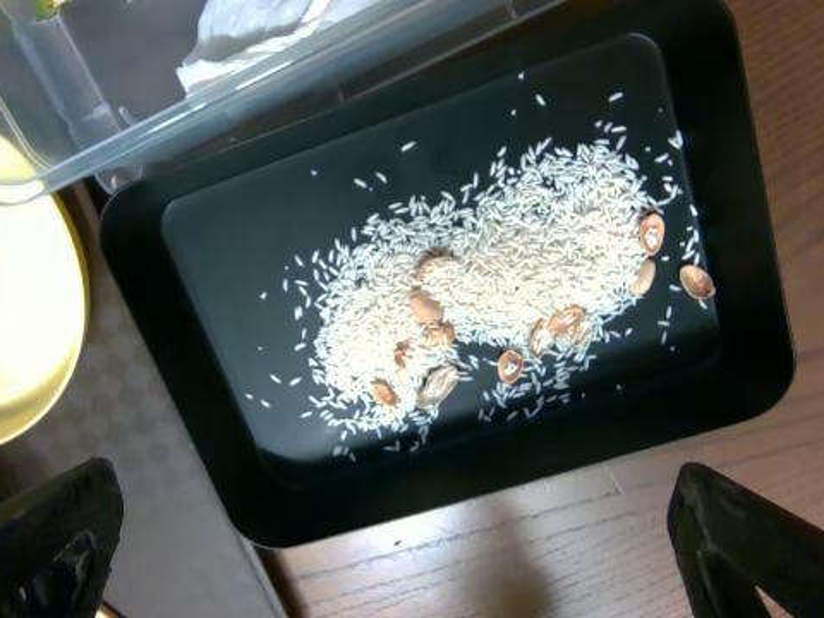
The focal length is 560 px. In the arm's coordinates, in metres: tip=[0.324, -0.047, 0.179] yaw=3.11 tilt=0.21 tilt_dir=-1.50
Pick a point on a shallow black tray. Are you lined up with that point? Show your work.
Shallow black tray: pixel (208, 225)
Spot straight below the gripper: (398, 294)
Error right in the picture ≈ -0.094 m
Error up in the picture ≈ 0.033 m
Picture right, in the arm's axes = (cos(yaw), sin(yaw)) = (cos(3.11), sin(3.11)) = (-1.000, 0.032)
Picture up, in the arm's axes = (-sin(yaw), cos(yaw)) = (-0.032, -1.000)
Move = error right × picture right + error up × picture up = -0.094 × (-1.000, 0.032) + 0.033 × (-0.032, -1.000) = (0.093, -0.036) m
Target = tip + move = (0.324, -0.047) + (0.093, -0.036) = (0.417, -0.083) m
Length of the move = √(0.093² + (-0.036)²) = 0.100 m
Lined up (within 0.02 m)? 0.100 ≥ 0.02, so no
